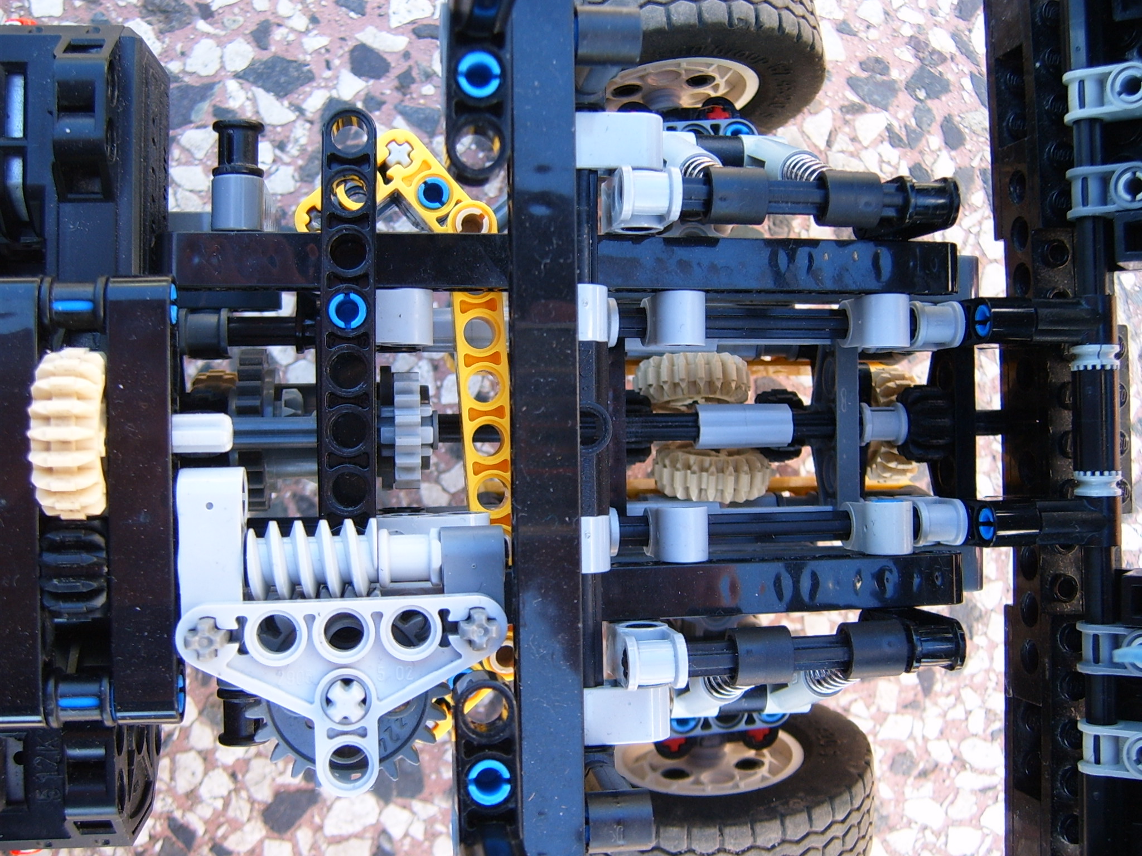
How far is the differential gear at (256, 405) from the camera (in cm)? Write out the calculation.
Endpoints: (252, 348), (252, 511)
True span ≈ 2.6 cm
Span in pixels = 511 - 348 = 163 px
Focal length ≈ 1250 px
Depth = focal length × true span / span in pixels = 1250 × 2.6 / 163 = 19.9 cm
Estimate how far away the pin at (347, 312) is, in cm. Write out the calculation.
Endpoints: (327, 310), (367, 310)
True span ≈ 0.6 cm
Span in pixels = 367 - 327 = 40 px
Depth = focal length × true span / span in pixels = 1250 × 0.6 / 40 = 18.8 cm
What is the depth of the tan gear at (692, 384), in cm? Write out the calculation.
Endpoints: (634, 384), (750, 378)
True span ≈ 2.1 cm
Span in pixels = √((750 - 634)² + (384 - 378)²) = 116 px
Depth = focal length × true span / span in pixels = 1250 × 2.1 / 116 = 22.6 cm
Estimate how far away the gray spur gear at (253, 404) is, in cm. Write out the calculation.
Endpoints: (258, 348), (251, 511)
True span ≈ 2.6 cm
Span in pixels = √((258 - 251)² + (511 - 348)²) = 163 px
Depth = focal length × true span / span in pixels = 1250 × 2.6 / 163 = 19.9 cm
